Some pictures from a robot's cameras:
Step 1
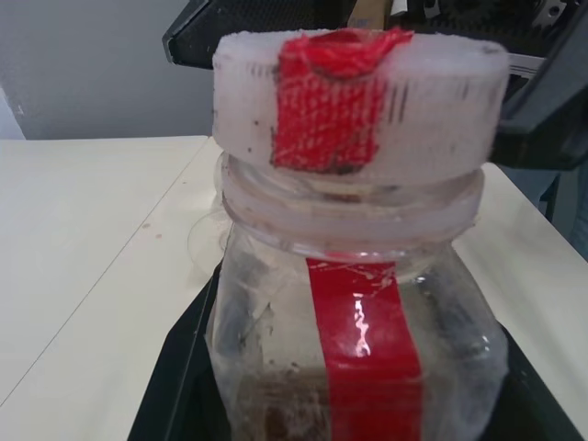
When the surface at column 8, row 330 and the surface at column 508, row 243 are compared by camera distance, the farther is the surface at column 508, row 243.
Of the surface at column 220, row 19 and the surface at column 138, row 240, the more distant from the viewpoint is the surface at column 138, row 240.
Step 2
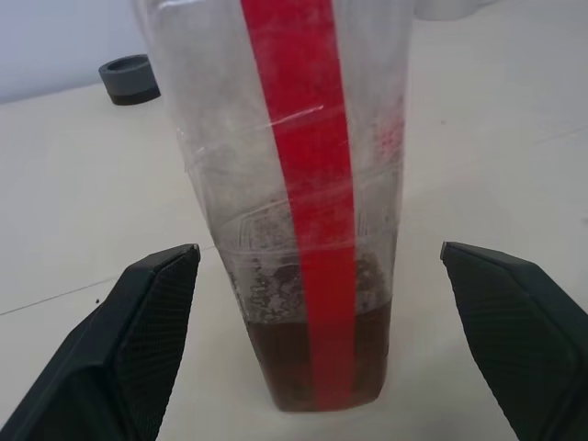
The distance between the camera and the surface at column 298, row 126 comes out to 6.9 cm.
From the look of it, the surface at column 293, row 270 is 8.7 cm from the camera.
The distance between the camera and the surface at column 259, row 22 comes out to 6.2 cm.
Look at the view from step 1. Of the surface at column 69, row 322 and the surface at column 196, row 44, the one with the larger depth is the surface at column 69, row 322.
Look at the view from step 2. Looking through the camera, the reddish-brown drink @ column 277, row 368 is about 10.9 cm away.
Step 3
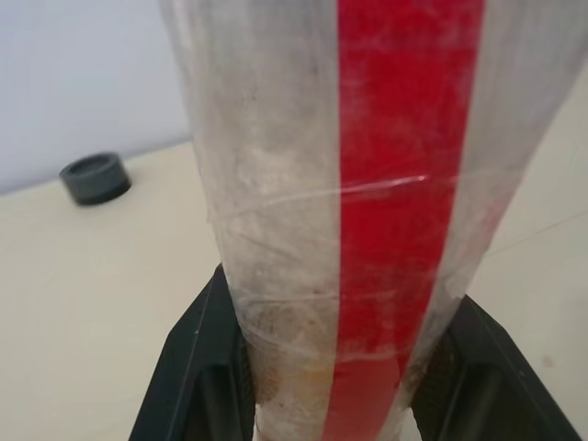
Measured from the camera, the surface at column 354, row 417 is 6.7 cm away.
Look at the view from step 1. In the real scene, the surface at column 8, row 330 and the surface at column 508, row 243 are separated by 40.1 cm, point to point.
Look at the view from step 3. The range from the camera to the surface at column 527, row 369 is 6.3 cm.
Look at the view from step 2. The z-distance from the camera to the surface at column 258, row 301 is 9.3 cm.
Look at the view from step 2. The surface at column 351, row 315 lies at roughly 9.6 cm from the camera.
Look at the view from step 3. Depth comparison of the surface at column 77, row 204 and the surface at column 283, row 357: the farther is the surface at column 77, row 204.
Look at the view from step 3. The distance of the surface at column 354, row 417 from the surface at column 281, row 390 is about 1.5 cm.
